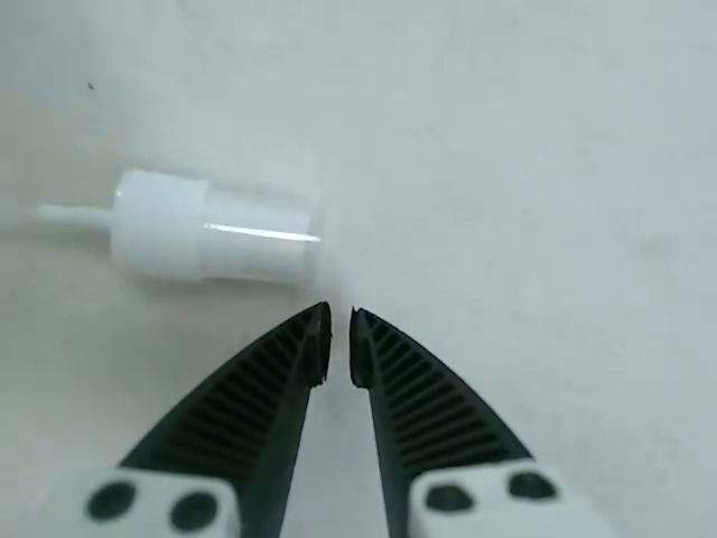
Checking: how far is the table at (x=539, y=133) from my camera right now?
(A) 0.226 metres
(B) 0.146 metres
B
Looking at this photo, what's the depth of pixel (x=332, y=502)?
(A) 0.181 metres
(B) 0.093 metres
A
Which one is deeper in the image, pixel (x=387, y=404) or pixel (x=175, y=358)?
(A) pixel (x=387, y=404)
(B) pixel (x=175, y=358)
B
